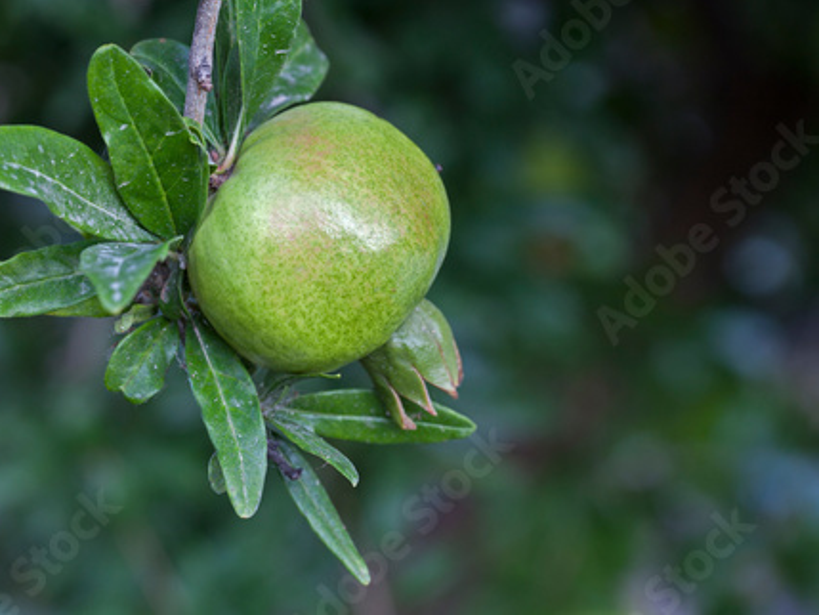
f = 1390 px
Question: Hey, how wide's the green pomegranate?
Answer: 6.5 cm

